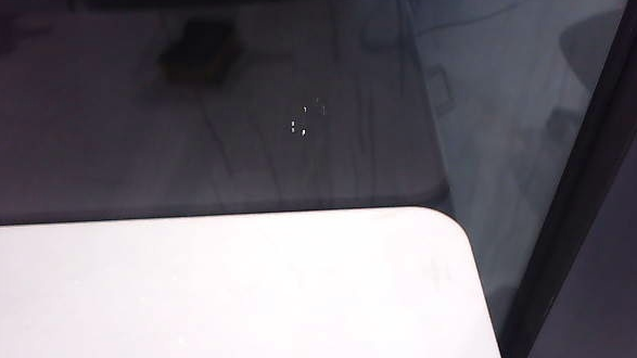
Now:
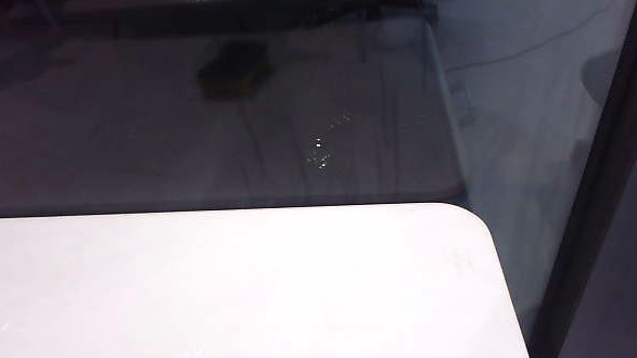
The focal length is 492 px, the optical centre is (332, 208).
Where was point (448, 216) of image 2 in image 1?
[429, 223]
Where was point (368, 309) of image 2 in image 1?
[345, 330]
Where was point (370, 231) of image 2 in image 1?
[346, 241]
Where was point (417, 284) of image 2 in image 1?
[394, 301]
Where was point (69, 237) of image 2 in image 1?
[26, 250]
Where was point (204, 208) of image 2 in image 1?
[171, 215]
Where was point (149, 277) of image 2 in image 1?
[113, 296]
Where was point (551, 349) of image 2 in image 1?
[525, 341]
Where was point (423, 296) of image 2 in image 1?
[401, 314]
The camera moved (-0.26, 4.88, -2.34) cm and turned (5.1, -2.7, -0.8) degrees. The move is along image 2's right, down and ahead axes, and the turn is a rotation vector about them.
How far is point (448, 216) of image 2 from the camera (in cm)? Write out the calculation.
Same point in image 1: (429, 223)
Lens distortion: small
With the camera's turn undone = (429, 223) rotated by (-5.1, 2.7, 0.8) degrees = (454, 269)
Disparity in y = 269 - 216 = 53 px
Pixels from centre = 269 - 208 = 61 px
Depth = (focal length * move down - pixels from centre * move ahead) / disparity = (492 * 4.88 - 61 * (-2.34)) / 53 = (2400.96 - (-142.74)) / 53 = 2543.7 / 53 = 48.0 cm
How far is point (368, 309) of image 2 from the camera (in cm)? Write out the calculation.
Same point in image 1: (345, 330)
Lens distortion: small
With the camera's turn undone = (345, 330) rotated by (-5.1, 2.7, 0.8) degrees = (367, 378)
Disparity in y = 378 - 309 = 69 px
Pixels from centre = 378 - 208 = 170 px
Depth = (focal length * move down - pixels from centre * move ahead) / disparity = (492 * 4.88 - 170 * (-2.34)) / 69 = (2400.96 - (-397.8)) / 69 = 2798.76 / 69 = 40.6 cm
